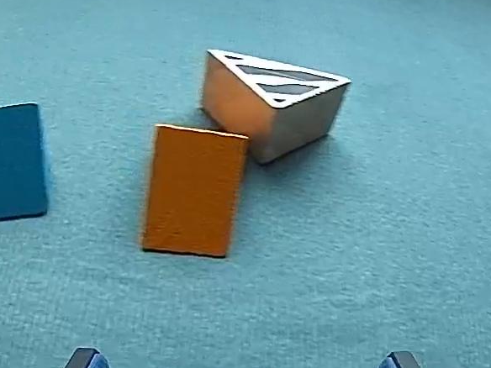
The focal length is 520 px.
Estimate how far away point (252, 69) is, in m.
0.192
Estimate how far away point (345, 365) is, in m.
0.157
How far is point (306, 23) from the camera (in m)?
0.280
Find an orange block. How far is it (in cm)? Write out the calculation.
Location: (198, 166)
Edges: (186, 253), (202, 130)
Span in pixels = √((202 − 186)² + (253 − 130)²) = 124 px
Actual span ≈ 4.1 cm
Distance from the camera = focal length × actual span ÷ span in pixels = 520 × 4.1 ÷ 124 = 17.2 cm
